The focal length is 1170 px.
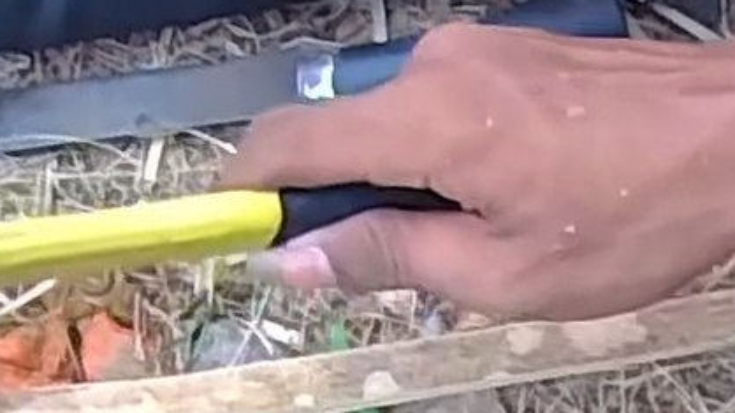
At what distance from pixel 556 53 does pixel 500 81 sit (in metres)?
0.020

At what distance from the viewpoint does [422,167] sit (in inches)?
10.64

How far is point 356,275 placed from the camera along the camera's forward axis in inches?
11.46

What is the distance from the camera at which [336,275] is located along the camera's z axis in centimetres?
29.3

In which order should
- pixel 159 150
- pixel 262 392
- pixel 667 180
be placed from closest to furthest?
pixel 667 180
pixel 262 392
pixel 159 150

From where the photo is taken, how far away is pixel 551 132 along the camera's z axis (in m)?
0.263

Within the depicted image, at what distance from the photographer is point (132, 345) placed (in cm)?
39.9

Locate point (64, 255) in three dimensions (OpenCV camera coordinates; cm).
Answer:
(-7.0, 1.1, 27.5)

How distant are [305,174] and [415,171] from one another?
0.094ft

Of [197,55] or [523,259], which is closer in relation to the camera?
[523,259]

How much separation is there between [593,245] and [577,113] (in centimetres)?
3.0

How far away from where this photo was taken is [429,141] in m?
0.267

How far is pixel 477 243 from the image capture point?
273 mm

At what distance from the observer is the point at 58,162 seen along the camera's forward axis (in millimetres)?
428

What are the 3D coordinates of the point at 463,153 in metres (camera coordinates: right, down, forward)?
(0.022, -0.012, 0.264)

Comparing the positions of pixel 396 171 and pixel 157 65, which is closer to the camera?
pixel 396 171

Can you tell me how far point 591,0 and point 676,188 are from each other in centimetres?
16.6

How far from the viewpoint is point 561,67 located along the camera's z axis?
275 millimetres

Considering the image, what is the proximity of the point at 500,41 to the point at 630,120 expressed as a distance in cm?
3.8

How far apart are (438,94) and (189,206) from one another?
2.64 inches

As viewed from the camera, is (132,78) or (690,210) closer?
(690,210)

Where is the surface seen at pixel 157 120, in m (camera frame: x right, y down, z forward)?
(-0.076, -0.031, 0.429)

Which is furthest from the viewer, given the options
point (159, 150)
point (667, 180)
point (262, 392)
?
point (159, 150)
